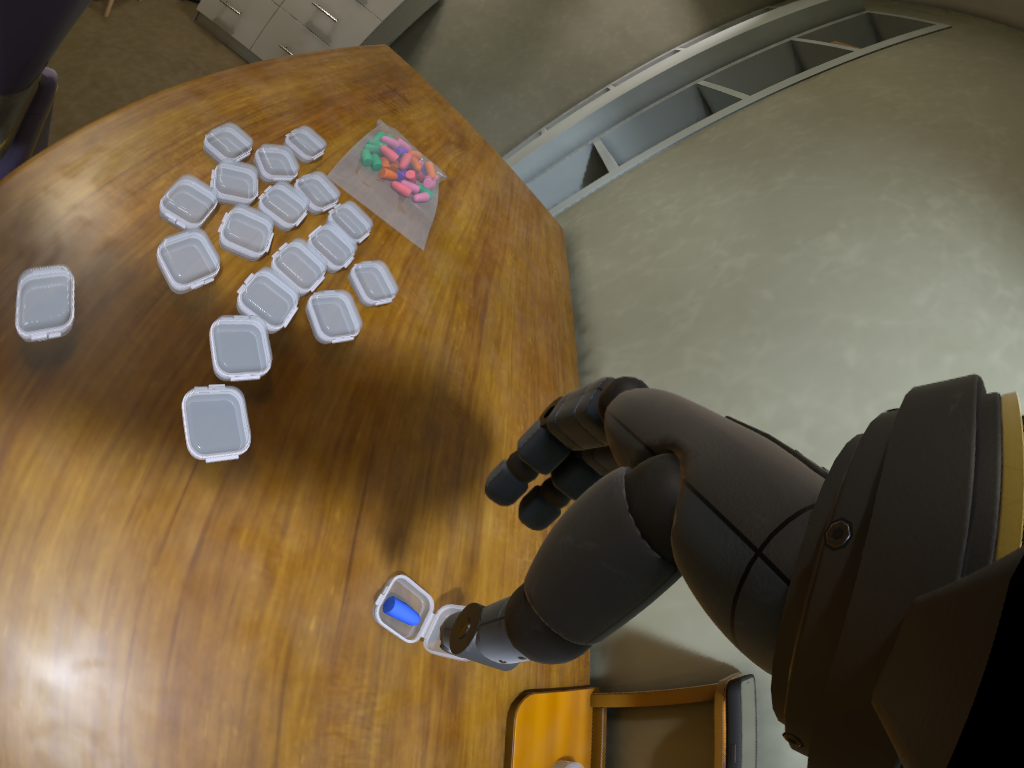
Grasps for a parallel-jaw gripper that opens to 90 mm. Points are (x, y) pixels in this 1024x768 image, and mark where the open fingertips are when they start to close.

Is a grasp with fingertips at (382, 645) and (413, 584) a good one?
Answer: Yes

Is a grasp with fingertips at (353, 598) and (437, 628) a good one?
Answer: Yes

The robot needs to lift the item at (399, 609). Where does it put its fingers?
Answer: [[391, 637], [406, 587]]

